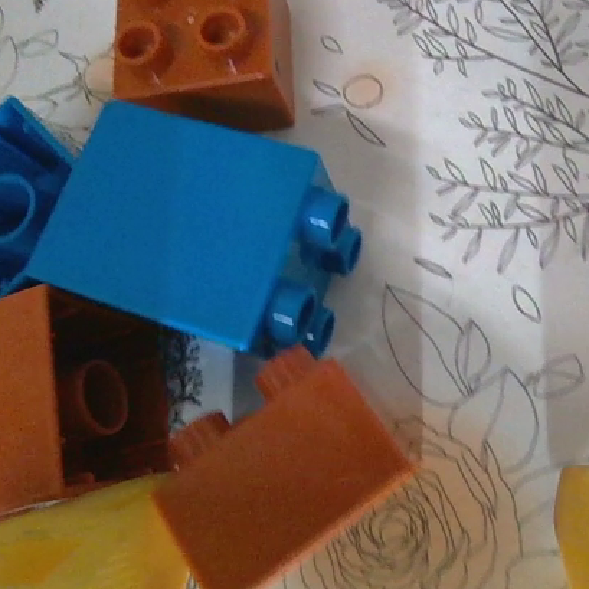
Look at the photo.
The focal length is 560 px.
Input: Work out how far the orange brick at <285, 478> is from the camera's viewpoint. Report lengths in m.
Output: 0.073 m.
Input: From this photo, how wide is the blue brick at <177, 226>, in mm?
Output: 32 mm.
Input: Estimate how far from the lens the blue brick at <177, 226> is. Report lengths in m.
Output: 0.084 m.
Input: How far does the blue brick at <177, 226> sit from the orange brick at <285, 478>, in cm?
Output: 4.0 cm.
